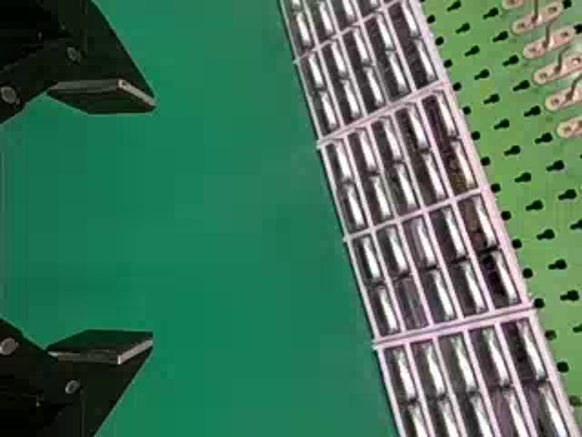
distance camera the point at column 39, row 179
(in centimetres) 27.5 centimetres.
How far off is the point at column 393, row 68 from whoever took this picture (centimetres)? 58.1 centimetres.
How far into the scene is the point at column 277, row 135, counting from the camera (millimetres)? 554 millimetres.
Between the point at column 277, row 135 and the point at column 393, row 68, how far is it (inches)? 8.2 inches.
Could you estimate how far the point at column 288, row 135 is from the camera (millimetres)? 582 millimetres.
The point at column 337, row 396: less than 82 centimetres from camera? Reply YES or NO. YES.
